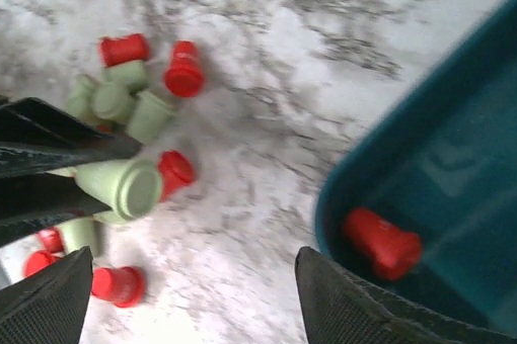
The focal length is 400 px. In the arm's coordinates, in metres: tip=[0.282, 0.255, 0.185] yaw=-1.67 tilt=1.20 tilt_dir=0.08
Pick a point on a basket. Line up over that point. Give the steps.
Basket: pixel (471, 119)
Spot straight below the gripper: (286, 295)
Offset right in the picture ≈ 0.135 m
Offset up in the picture ≈ 0.110 m
Picture right, in the arm's axes = (cos(yaw), sin(yaw)) = (cos(-1.67), sin(-1.67)) = (-0.099, -0.995)
Picture up, in the arm's axes = (-sin(yaw), cos(yaw)) = (0.995, -0.099)
Move = offset right · picture right + offset up · picture up = 0.135 · (-0.099, -0.995) + 0.110 · (0.995, -0.099) = (0.096, -0.145) m
Goal = tip + move = (0.282, 0.255) + (0.096, -0.145) = (0.378, 0.110) m
Length of the move = √(0.096² + (-0.145)²) = 0.174 m
Lined up before the move (within 0.02 m)? 0.174 ≥ 0.02, so no
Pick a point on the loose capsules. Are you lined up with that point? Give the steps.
Loose capsules: pixel (149, 117)
Spot straight below the gripper: (286, 295)
Offset right in the picture ≈ -0.105 m
Offset up in the picture ≈ 0.155 m
Picture right, in the arm's axes = (cos(yaw), sin(yaw)) = (cos(-1.67), sin(-1.67)) = (-0.099, -0.995)
Picture up, in the arm's axes = (-sin(yaw), cos(yaw)) = (0.995, -0.099)
Move = offset right · picture right + offset up · picture up = -0.105 · (-0.099, -0.995) + 0.155 · (0.995, -0.099) = (0.165, 0.089) m
Goal = tip + move = (0.282, 0.255) + (0.165, 0.089) = (0.447, 0.344) m
Length of the move = √(0.165² + 0.089²) = 0.187 m
Lined up (within 0.02 m)? 0.187 ≥ 0.02, so no
